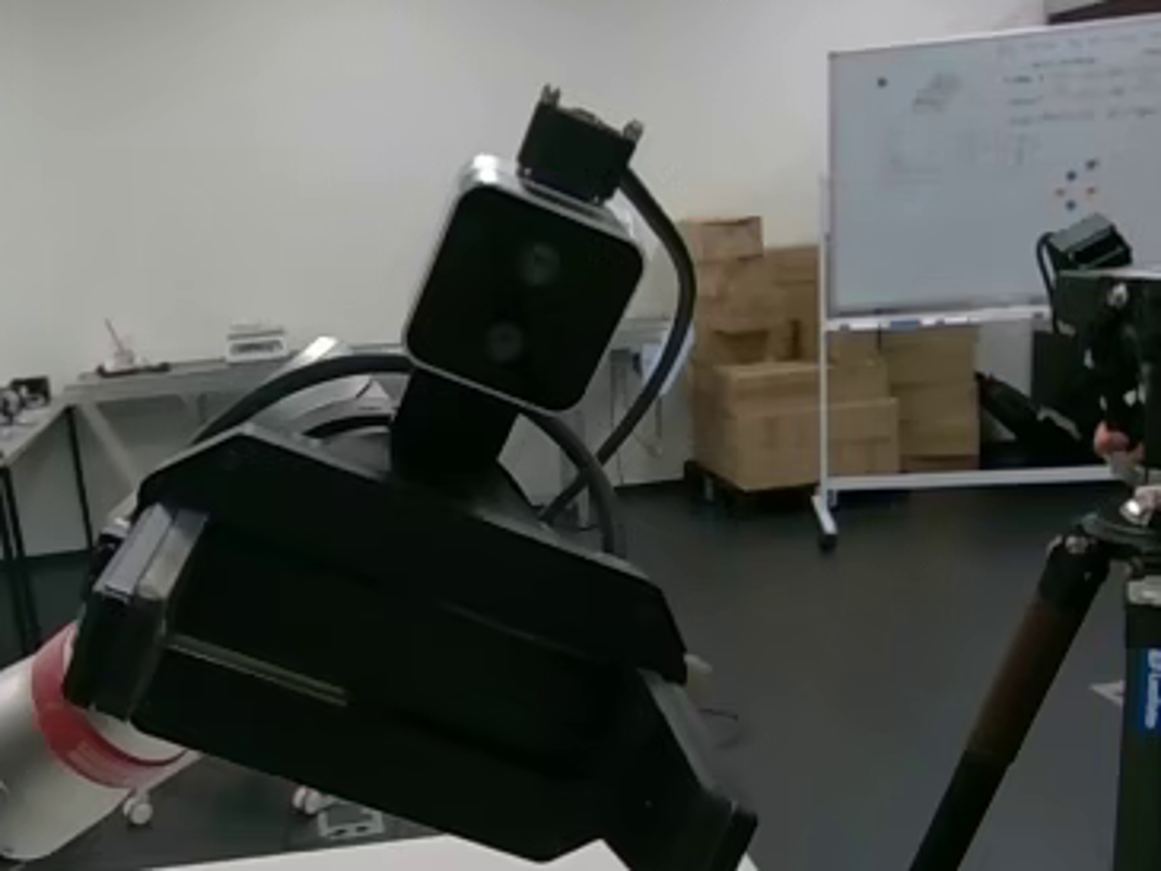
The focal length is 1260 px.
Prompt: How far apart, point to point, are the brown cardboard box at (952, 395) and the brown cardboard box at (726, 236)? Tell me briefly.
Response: Around 1091 millimetres.

